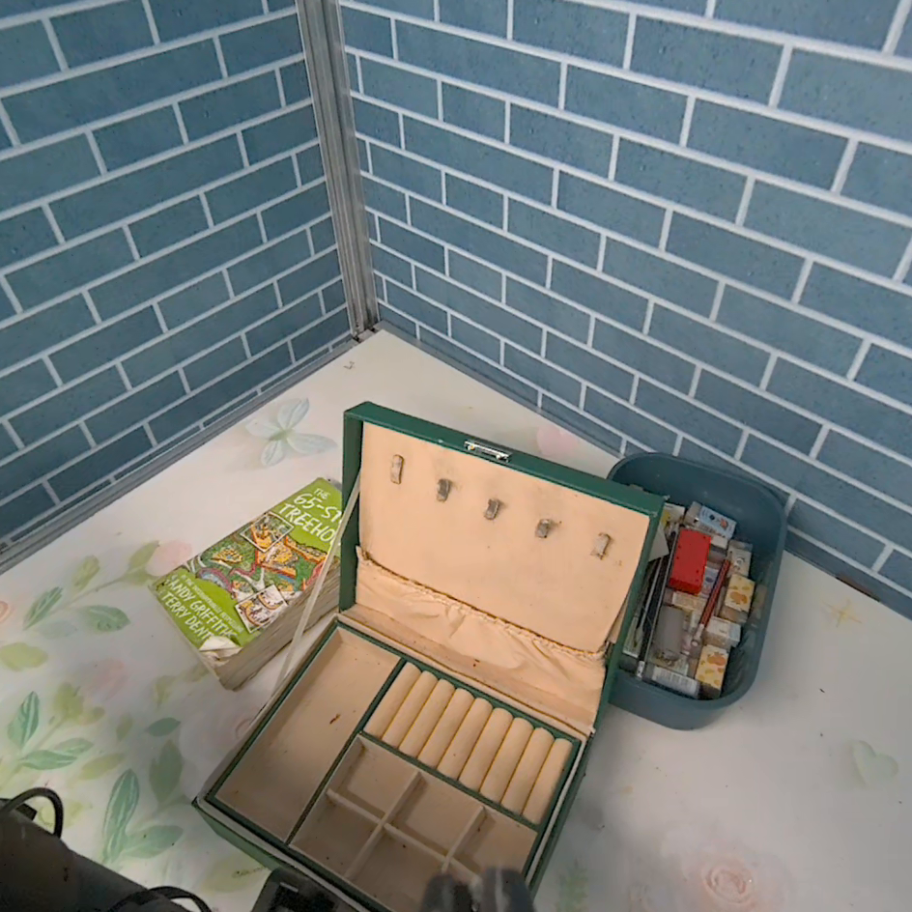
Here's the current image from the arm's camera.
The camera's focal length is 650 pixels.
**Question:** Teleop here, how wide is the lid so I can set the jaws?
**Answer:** About 22.8 centimeters

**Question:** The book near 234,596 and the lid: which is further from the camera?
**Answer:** The book

